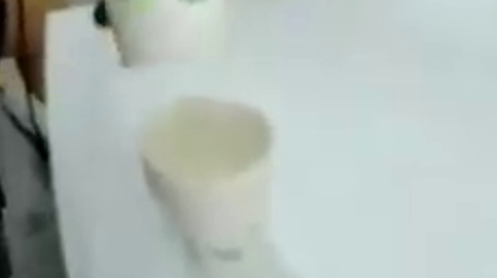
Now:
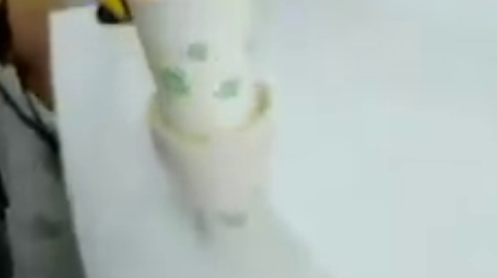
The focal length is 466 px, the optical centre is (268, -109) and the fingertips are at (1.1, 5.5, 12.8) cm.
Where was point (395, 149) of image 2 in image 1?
[394, 173]
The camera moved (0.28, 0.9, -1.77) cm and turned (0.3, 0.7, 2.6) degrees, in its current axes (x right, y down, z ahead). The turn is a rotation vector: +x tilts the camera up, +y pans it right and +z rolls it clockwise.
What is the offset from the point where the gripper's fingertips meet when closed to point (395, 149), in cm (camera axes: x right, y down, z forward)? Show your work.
In image 1: (394, 173)
Lens distortion: too large to triangulate
Depth by eye ≈ 32.1 cm
Right of the camera ≈ 10.1 cm
Down from the camera ≈ 20.7 cm
From the fingertips = (right, down, depth) - fingertips = (10.1, 20.7, 32.1) - (1.1, 5.5, 12.8) = (9.0, 15.2, 19.3) cm
Would the fingertips close on that exact spot? no
